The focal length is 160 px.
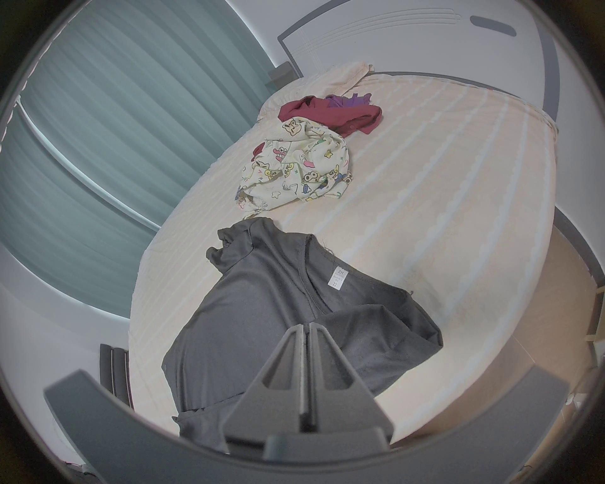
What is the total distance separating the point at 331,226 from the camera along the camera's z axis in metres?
0.288

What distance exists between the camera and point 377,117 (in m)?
0.354

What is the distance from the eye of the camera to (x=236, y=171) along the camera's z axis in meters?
0.661

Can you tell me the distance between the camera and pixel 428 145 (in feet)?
0.856

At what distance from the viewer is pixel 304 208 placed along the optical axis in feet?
1.109

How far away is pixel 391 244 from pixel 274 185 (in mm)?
301

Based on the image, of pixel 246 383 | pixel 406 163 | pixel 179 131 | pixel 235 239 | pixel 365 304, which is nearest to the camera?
pixel 365 304

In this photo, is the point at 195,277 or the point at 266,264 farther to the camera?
the point at 195,277

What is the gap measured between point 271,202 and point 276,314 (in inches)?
9.36

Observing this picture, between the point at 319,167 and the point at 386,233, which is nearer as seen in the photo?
the point at 386,233

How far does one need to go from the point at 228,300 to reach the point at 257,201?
0.786 feet

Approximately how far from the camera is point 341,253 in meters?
0.257

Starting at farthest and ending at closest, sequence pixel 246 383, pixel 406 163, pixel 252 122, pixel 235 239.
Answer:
pixel 252 122
pixel 235 239
pixel 406 163
pixel 246 383

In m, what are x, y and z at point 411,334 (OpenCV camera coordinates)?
(0.120, 0.100, 0.143)

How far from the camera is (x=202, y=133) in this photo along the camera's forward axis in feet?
3.495

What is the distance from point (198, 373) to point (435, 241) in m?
0.524

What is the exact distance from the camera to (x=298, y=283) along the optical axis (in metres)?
0.260

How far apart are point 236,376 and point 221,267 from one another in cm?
23.2

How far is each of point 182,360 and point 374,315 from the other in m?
0.470

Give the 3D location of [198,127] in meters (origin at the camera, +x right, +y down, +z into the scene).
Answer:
(-0.839, -0.931, 1.019)

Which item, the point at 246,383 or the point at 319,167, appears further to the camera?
the point at 319,167

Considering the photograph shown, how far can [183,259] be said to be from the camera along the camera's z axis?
21.35 inches

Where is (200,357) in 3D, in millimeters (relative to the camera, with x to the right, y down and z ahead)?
(-231, 261, 286)
